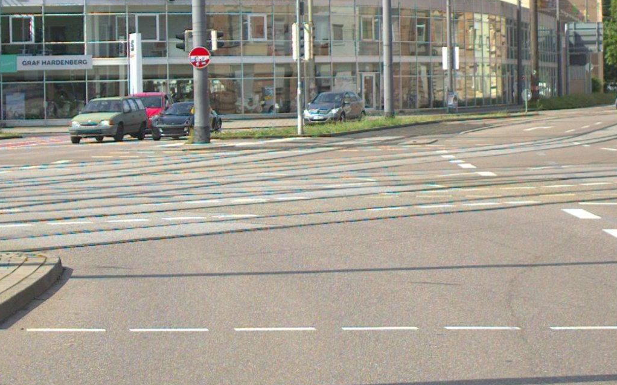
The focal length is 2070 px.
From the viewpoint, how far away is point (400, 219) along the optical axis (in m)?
24.1

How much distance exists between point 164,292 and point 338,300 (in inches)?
58.9

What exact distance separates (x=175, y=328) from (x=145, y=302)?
64.2 inches

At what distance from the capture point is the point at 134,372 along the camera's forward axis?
1157cm

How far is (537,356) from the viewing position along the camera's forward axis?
1253cm

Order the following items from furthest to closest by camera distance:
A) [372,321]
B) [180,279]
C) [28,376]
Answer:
1. [180,279]
2. [372,321]
3. [28,376]

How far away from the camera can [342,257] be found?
19.6 metres

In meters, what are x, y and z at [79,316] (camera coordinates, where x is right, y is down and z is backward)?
(-1.59, 0.86, -14.42)

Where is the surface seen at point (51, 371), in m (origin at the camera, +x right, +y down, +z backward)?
(-1.43, 0.99, -11.54)

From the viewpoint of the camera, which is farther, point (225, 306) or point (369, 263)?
point (369, 263)

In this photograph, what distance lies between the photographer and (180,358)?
1236cm

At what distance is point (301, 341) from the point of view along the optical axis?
13121 millimetres

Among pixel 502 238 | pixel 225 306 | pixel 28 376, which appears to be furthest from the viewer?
pixel 502 238

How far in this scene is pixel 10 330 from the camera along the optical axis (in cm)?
1350

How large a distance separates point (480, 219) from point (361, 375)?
1275 centimetres

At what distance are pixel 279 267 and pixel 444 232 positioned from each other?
167 inches

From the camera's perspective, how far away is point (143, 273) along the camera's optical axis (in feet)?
58.7

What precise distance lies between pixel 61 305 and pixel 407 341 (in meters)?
3.18

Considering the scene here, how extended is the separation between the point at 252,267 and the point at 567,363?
6.59m

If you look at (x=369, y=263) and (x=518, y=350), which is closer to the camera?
(x=518, y=350)

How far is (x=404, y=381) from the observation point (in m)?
11.3

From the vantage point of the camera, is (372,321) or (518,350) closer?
(518,350)

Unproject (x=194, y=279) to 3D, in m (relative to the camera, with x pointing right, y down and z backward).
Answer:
(-0.96, 0.73, -17.41)
